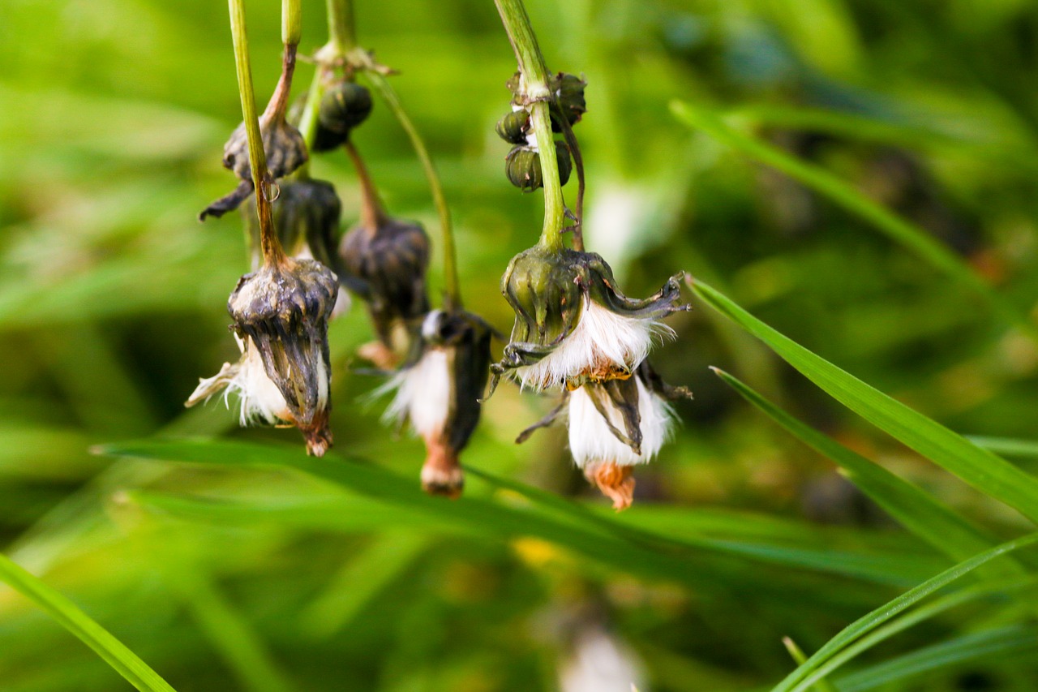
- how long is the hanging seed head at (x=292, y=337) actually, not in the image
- 1.7 centimeters
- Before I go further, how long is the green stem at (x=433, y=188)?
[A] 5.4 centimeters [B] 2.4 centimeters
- B
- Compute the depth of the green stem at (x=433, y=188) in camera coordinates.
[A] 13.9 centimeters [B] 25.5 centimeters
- A
